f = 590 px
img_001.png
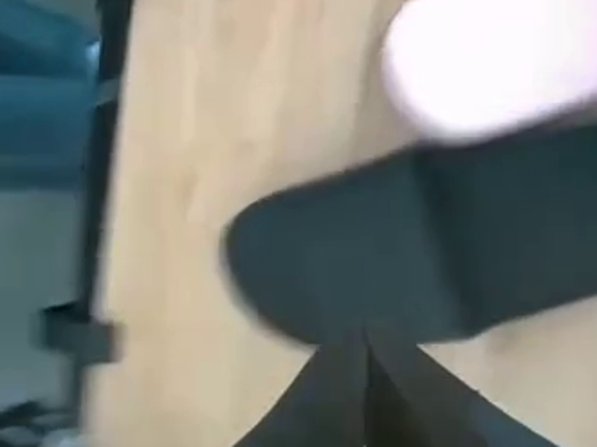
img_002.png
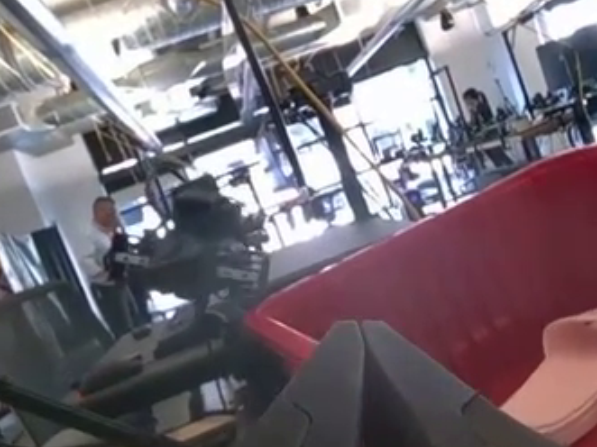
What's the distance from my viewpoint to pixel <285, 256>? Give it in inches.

51.4 in

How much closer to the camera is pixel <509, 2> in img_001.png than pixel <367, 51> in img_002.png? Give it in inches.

218.8 in

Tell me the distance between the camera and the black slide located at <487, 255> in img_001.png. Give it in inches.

11.2 in

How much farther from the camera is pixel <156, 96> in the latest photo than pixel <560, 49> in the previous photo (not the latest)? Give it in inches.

204.1 in

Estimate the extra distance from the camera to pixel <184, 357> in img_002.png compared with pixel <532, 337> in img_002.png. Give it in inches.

16.8 in

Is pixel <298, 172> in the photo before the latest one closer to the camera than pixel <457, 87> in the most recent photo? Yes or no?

yes

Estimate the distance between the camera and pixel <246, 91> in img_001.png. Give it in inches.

13.1 in

